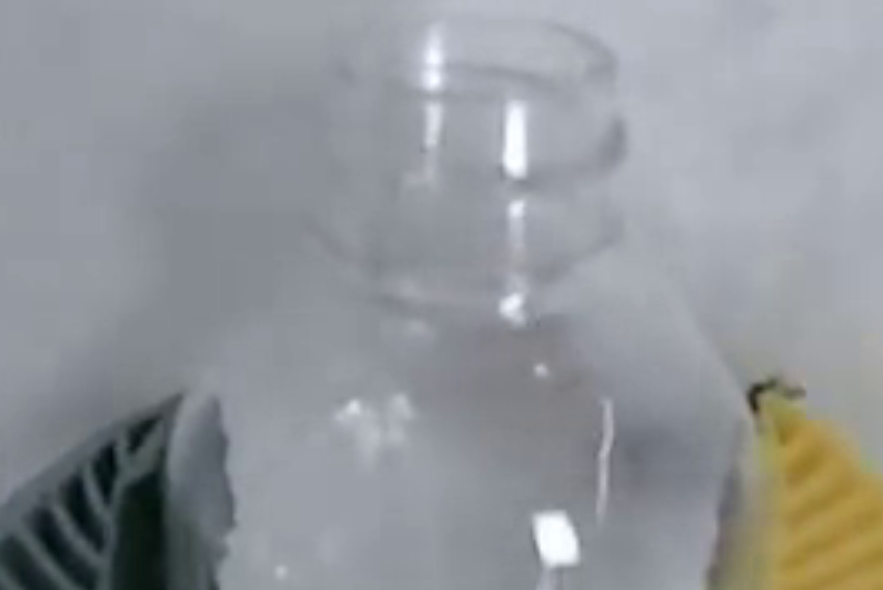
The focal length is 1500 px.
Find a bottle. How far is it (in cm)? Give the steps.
Location: (451, 491)
Opposite edges: (171, 505), (727, 529)
Size in pixels = √((727 − 171)² + (529 − 505)²) = 557 px
Actual size ≈ 4.4 cm
Depth = focal length × actual size / size in pixels = 1500 × 4.4 / 557 = 11.8 cm
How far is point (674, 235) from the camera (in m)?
0.121
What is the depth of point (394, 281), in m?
0.116
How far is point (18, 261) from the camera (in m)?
0.125
